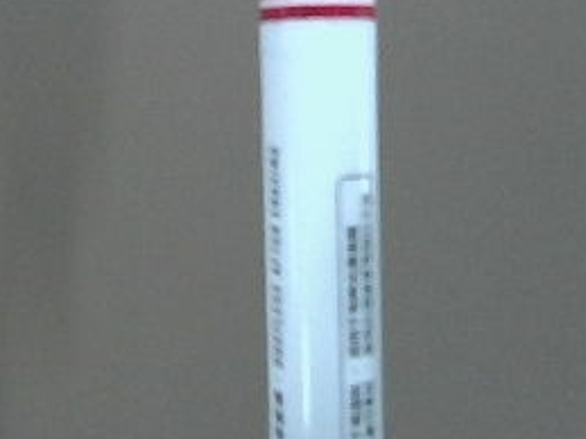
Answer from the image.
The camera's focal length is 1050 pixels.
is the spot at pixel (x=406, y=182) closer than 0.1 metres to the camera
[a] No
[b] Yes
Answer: a
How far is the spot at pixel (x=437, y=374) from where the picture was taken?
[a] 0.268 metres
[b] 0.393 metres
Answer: a
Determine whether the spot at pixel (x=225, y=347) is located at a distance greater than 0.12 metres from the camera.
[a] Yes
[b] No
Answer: a
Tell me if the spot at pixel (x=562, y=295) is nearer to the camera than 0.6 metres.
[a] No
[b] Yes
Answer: b
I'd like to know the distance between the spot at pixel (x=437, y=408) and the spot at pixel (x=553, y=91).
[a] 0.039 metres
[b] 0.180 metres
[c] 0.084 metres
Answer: c
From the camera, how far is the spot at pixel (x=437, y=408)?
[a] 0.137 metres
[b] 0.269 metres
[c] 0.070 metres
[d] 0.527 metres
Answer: b
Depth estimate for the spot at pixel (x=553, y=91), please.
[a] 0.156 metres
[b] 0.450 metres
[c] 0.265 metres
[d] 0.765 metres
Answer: c
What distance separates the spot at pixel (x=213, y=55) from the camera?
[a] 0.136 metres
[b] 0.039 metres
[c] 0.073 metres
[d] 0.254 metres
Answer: d
